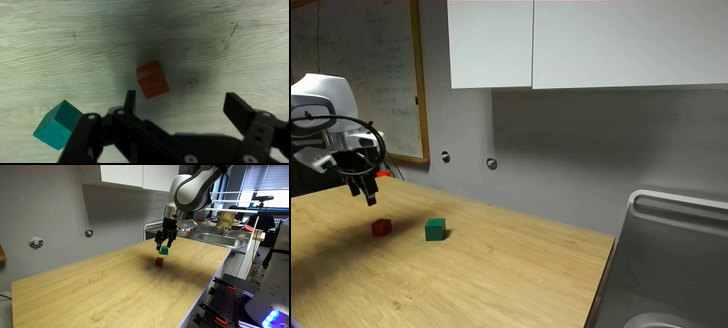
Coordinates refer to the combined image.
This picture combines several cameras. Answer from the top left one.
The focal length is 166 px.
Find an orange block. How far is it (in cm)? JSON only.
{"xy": [153, 82], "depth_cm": 24.3}
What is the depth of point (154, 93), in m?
0.251
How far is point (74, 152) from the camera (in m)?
0.079
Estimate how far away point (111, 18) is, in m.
0.235
